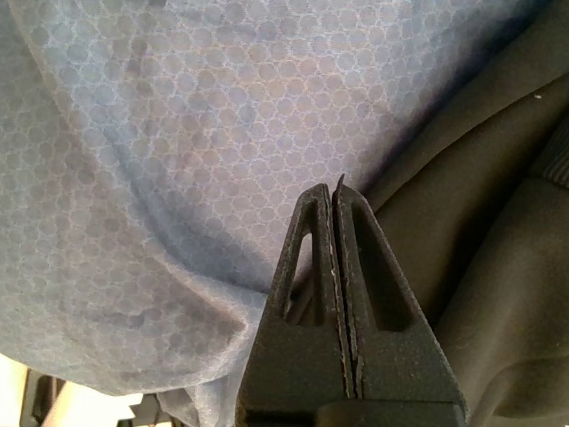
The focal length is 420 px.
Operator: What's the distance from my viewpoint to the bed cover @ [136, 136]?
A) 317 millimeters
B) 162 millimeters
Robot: B
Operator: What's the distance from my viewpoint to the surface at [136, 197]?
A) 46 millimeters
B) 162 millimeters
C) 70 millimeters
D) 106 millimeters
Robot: B
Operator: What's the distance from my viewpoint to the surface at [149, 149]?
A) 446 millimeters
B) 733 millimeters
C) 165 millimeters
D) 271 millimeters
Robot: C
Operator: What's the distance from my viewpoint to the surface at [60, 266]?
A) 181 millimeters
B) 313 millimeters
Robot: A
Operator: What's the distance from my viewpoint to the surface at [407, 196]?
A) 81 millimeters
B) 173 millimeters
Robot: B
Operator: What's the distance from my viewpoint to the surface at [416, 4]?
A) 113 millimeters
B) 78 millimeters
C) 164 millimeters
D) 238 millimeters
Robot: C
